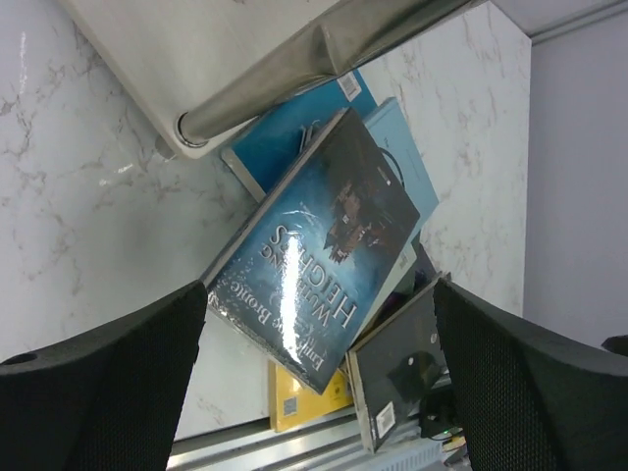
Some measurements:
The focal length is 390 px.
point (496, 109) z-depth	0.753 m.
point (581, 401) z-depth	0.061 m.
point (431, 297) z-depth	0.522 m.
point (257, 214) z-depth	0.299 m.
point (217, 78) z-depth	0.321 m.
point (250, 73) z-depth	0.214 m.
